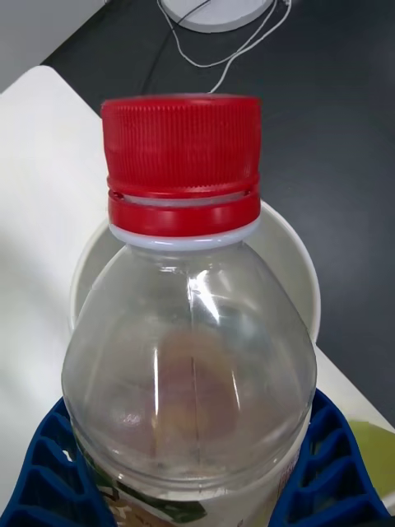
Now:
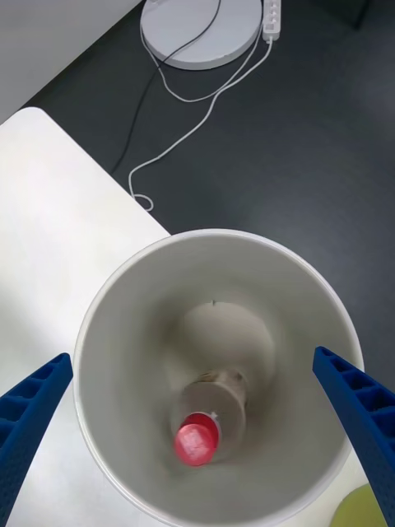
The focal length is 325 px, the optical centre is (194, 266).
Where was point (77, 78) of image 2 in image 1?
[91, 40]
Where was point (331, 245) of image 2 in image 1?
[338, 217]
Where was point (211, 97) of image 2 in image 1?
[225, 62]
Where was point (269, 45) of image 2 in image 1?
[288, 6]
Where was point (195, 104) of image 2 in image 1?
[208, 69]
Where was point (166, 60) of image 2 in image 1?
[181, 22]
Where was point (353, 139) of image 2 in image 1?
[369, 109]
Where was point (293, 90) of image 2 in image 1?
[310, 56]
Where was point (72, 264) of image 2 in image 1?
[80, 217]
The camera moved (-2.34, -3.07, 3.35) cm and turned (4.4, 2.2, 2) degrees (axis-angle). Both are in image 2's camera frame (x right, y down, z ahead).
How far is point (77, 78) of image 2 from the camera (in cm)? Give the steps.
Same point in image 1: (91, 40)
Lens distortion: small
Without the rotation = (91, 40) rotated by (-4.4, -2.2, -2) degrees = (75, 76)
Disparity in x = 75 − 77 = -2 px, too small to triangulate
Depth by eye ≈ 161.4 cm
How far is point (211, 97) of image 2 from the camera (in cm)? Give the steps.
Same point in image 1: (225, 62)
Lens distortion: small
Without the rotation = (225, 62) rotated by (-4.4, -2.2, -2) degrees = (205, 95)
Disparity in x = 205 − 211 = -6 px, too small to triangulate
Depth by eye ≈ 147.1 cm
